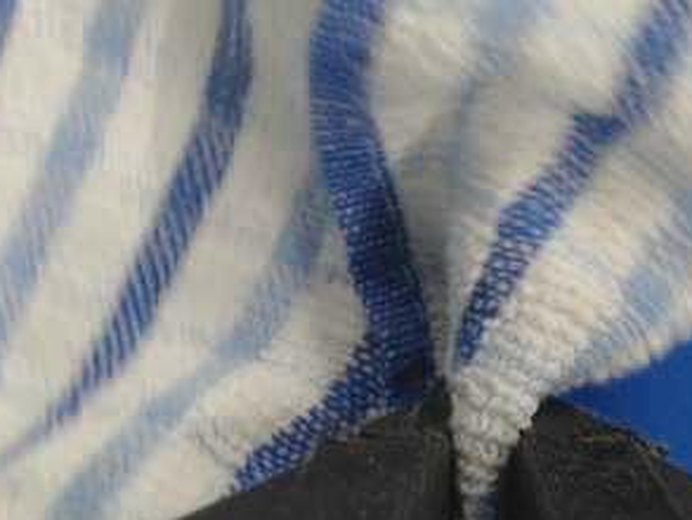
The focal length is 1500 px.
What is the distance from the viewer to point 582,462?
0.414 ft

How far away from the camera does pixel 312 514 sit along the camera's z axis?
4.48 inches

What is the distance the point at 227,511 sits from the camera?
0.376ft

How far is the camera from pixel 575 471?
0.124 m

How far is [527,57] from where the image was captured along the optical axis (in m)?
0.134

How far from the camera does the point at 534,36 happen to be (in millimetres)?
133

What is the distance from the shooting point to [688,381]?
5.69 inches

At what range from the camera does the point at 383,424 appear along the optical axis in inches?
5.27

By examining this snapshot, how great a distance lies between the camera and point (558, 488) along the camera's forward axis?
11.9cm
